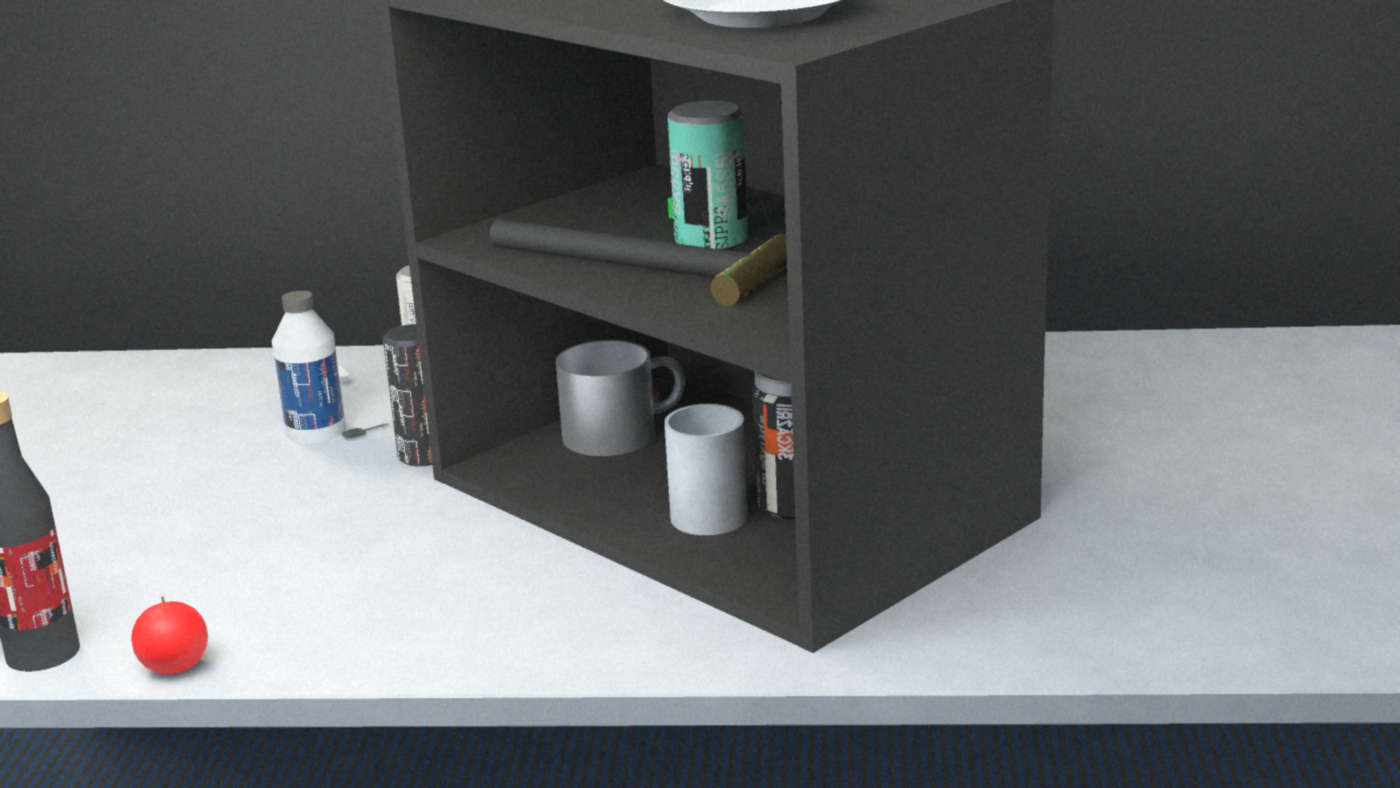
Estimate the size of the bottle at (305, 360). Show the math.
Actual size ≈ 15.8 cm
Endpoints: (296, 291), (317, 442)
Size in the image = √((317 − 296)² + (442 − 291)²) = 152 px
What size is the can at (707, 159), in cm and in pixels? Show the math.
Actual size ≈ 12.8 cm
Endpoints: (705, 101), (711, 247)
Size in the image = √((711 − 705)² + (247 − 101)²) = 146 px
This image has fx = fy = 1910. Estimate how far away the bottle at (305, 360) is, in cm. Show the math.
Depth = focal length × actual size ÷ size in the image = 1910 × 15.8 ÷ 152 = 198.5 cm
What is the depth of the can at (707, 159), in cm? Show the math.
Depth = focal length × actual size ÷ size in the image = 1910 × 12.8 ÷ 146 = 167.5 cm
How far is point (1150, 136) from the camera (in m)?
2.245
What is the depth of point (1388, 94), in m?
2.206
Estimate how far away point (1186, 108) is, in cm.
222.9
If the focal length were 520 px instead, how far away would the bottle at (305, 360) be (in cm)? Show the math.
Depth = focal length × actual size ÷ size in the image = 520 × 15.8 ÷ 152 = 54.1 cm
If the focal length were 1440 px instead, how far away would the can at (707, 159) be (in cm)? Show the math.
Depth = focal length × actual size ÷ size in the image = 1440 × 12.8 ÷ 146 = 126.2 cm
